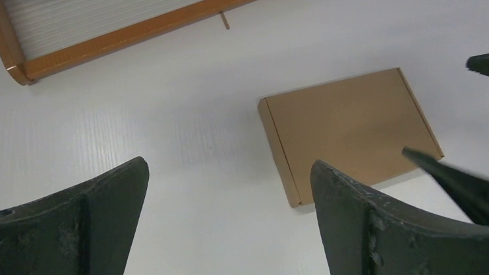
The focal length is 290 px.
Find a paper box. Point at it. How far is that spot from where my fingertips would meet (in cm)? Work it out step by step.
Where the fingertips would meet: pixel (228, 163), depth ≈ 14.9 cm
Paper box: pixel (350, 125), depth ≈ 34.5 cm
Ahead = object depth - fingertip depth = 34.5 - 14.9 = 19.6 cm
Right of the fingertips ≈ 14.1 cm
Down from the fingertips ≈ -2.3 cm
Distance = sqrt(ahead^2 + right^2 + down^2) = sqrt(19.6^2 + 14.1^2 + (-2.3)^2) = 24.3 cm
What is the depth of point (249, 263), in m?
0.313
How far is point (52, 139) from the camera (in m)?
0.330
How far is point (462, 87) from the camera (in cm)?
42.2
